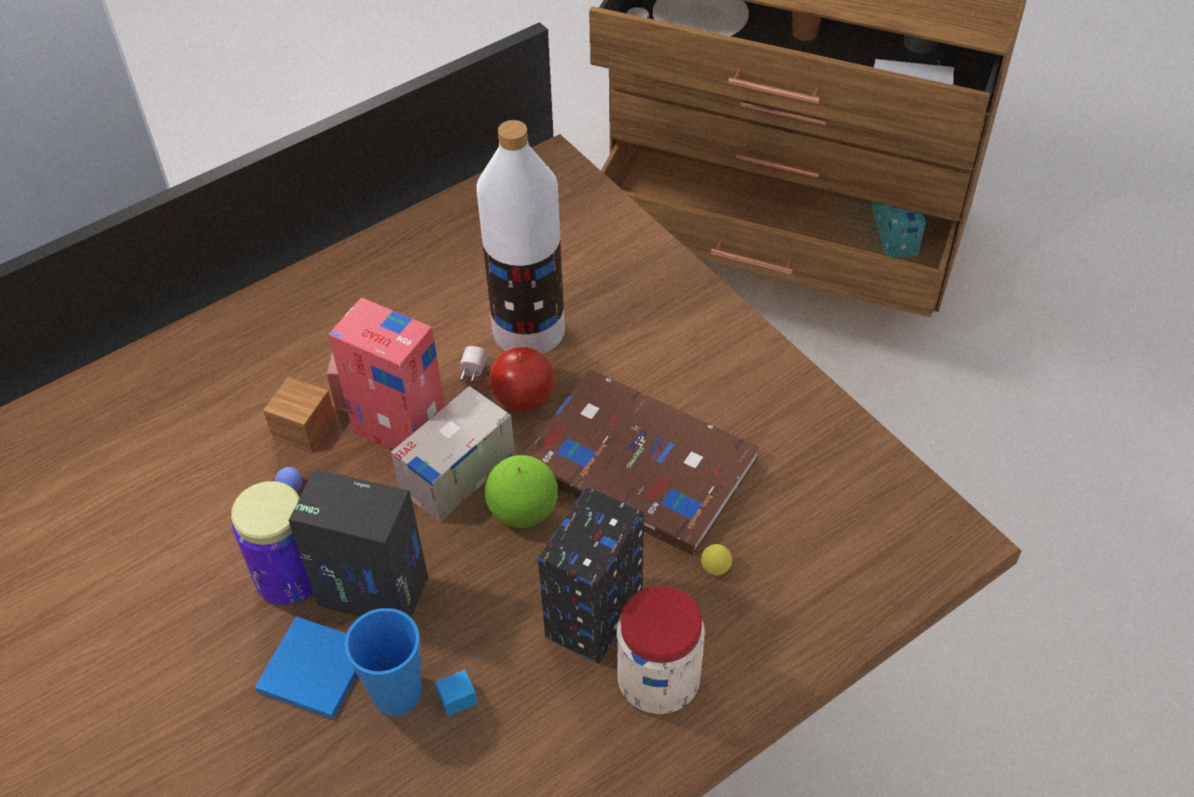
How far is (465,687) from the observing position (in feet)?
4.349

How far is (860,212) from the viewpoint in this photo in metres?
2.739

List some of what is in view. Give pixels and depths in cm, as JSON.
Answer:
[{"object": "ball", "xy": [290, 478], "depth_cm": 148.4}, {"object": "box", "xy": [453, 453], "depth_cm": 144.3}]

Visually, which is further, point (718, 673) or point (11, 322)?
point (11, 322)

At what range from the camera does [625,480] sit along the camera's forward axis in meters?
1.484

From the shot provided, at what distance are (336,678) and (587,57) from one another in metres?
2.238

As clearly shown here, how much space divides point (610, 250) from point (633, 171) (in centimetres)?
113.0

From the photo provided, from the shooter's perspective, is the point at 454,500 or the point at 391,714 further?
the point at 454,500

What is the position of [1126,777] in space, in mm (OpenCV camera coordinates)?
(829, 594, 2124)

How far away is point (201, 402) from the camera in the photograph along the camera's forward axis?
158.8 cm

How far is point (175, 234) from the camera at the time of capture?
64.03 inches

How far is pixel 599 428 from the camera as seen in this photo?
60.21 inches

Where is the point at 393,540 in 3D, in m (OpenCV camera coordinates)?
(-0.194, 0.135, 1.290)

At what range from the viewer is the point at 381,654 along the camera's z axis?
4.372 ft

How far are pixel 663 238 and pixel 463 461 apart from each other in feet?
1.529

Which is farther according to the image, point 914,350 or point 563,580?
point 914,350

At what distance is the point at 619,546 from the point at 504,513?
0.197 meters

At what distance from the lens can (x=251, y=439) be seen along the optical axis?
61.14 inches
